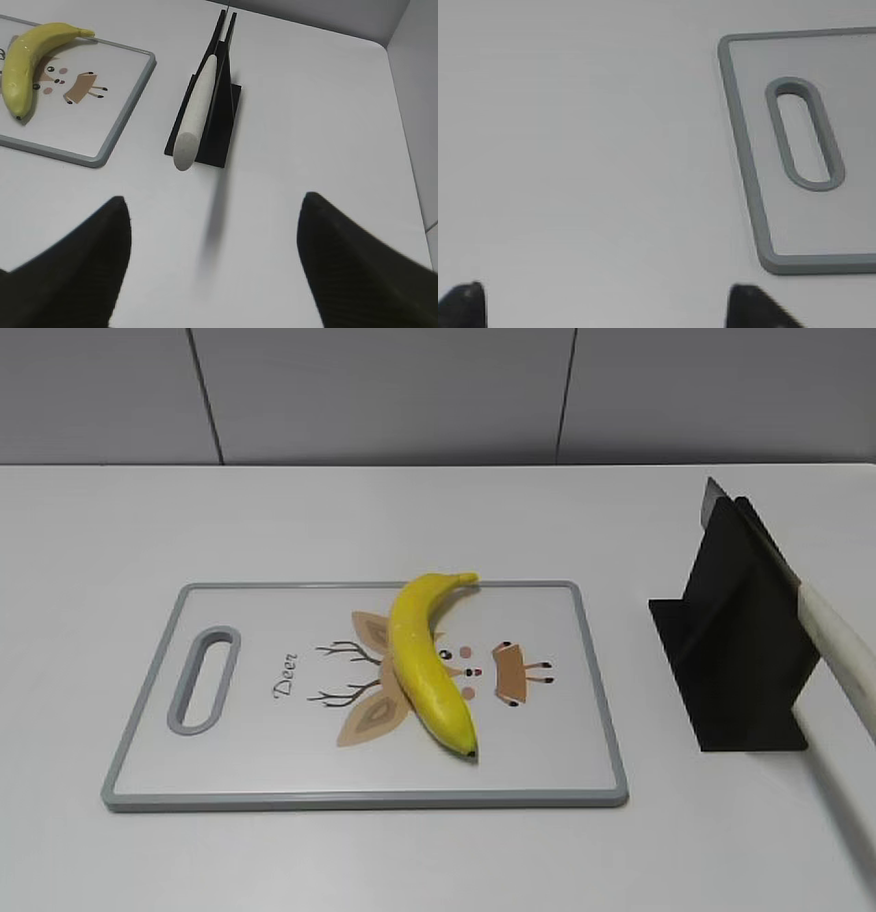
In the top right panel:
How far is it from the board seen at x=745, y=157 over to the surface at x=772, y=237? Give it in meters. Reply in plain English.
The distance separating the board seen at x=745, y=157 and the surface at x=772, y=237 is roughly 0.068 m.
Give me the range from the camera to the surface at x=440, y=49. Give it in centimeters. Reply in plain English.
From where the picture was taken, the surface at x=440, y=49 is about 53.2 cm away.
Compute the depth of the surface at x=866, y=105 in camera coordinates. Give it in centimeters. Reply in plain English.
The surface at x=866, y=105 sits 47.8 cm from the camera.
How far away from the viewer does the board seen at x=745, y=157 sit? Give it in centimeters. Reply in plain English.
In camera coordinates, the board seen at x=745, y=157 has a depth of 44.4 cm.
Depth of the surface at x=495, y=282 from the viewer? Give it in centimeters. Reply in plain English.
The camera is separated from the surface at x=495, y=282 by 38.4 cm.
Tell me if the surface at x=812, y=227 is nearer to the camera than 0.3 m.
no
